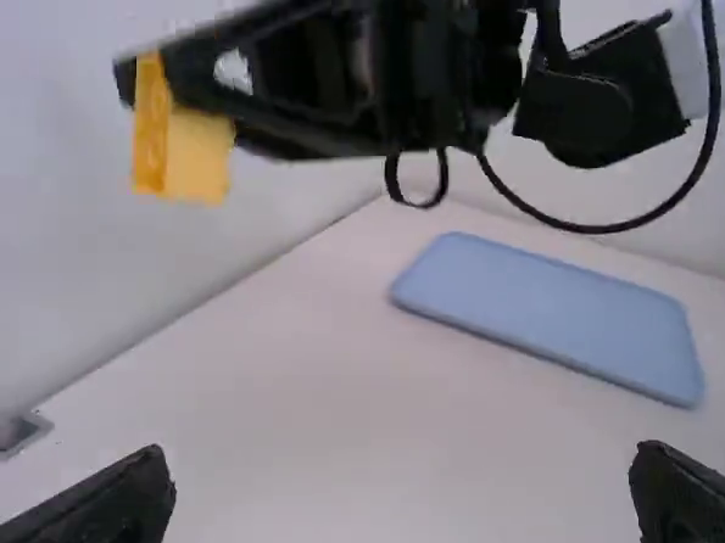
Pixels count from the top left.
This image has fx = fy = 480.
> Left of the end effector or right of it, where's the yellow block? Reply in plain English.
Left!
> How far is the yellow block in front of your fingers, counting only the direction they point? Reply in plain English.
Around 3.4 inches forward.
